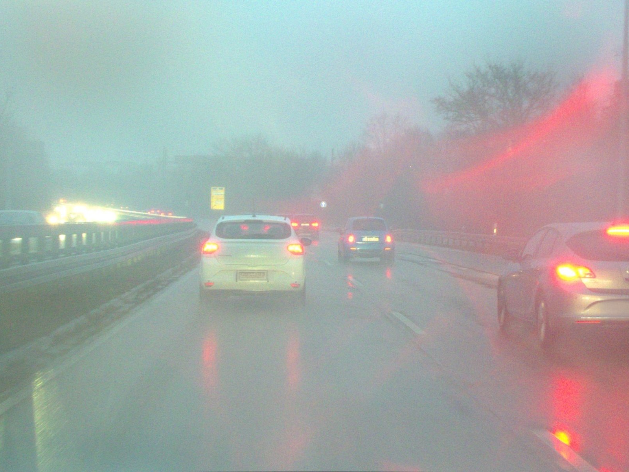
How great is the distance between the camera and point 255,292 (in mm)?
20506

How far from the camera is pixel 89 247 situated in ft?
80.8

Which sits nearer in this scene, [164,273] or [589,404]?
[589,404]

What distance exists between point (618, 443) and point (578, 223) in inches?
91.4

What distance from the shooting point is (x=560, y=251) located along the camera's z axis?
564 inches

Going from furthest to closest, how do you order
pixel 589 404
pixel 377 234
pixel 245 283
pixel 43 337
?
pixel 377 234
pixel 245 283
pixel 43 337
pixel 589 404

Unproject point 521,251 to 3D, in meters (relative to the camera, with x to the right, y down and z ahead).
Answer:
(2.20, 0.16, 14.31)

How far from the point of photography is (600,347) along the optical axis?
1421 centimetres

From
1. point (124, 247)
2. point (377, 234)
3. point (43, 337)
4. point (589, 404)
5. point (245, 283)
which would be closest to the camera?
point (589, 404)

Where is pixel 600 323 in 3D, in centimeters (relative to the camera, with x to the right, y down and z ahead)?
(303, 93, 1429)

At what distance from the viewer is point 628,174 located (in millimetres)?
14229

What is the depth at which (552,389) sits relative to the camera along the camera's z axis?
14326 millimetres

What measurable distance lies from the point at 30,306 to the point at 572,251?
336 inches

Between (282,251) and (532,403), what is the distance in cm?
716

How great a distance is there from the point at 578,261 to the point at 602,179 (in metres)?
0.90

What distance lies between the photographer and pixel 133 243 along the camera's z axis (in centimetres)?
3148

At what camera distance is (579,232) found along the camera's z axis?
14.4m

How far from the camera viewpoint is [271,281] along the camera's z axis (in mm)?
20441

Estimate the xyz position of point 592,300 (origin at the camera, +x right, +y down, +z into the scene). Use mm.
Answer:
(2939, 676, 14285)

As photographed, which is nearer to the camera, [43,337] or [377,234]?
[43,337]

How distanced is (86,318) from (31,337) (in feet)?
12.6

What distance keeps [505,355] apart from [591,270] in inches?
50.5

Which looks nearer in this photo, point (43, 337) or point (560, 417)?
point (560, 417)
